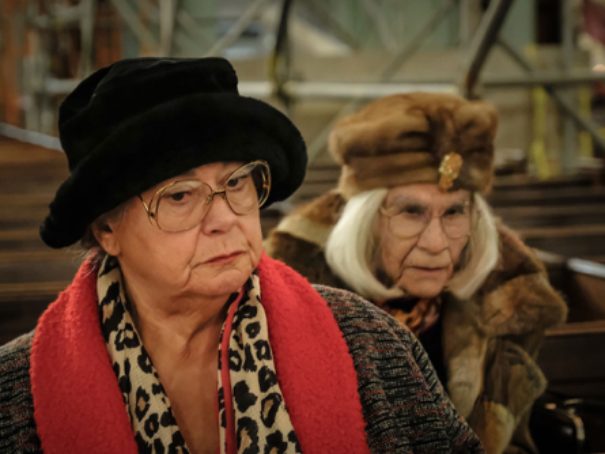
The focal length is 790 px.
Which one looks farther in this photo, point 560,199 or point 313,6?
point 313,6

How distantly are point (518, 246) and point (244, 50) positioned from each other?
42.2 feet

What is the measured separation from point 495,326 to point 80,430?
2.88 ft

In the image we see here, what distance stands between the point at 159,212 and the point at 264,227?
217cm

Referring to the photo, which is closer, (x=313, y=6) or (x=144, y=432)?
(x=144, y=432)

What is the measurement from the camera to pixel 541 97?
733cm

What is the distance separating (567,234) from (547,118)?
181 inches

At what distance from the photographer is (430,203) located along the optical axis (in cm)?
159

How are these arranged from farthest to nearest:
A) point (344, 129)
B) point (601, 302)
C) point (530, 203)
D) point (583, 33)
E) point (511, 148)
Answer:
point (583, 33) → point (511, 148) → point (530, 203) → point (601, 302) → point (344, 129)

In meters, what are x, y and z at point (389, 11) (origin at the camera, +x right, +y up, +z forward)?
(0.97, 2.41, 8.93)

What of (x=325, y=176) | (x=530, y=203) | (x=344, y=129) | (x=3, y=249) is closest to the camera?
(x=344, y=129)

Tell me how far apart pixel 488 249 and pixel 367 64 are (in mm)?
6192

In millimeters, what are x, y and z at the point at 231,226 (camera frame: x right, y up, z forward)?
(-98, 1, 1101)

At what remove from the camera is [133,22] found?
22.4ft

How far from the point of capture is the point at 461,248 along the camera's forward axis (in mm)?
1600

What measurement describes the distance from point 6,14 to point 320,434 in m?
13.2

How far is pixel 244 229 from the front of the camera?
1115 mm

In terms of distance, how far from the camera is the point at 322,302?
46.7 inches

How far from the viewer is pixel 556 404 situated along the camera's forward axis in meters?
1.96

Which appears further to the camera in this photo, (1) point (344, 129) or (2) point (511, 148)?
(2) point (511, 148)

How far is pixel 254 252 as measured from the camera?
3.71 feet

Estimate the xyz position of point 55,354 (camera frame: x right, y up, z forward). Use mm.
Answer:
(-338, -173, 1072)

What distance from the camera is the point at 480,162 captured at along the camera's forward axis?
62.5 inches
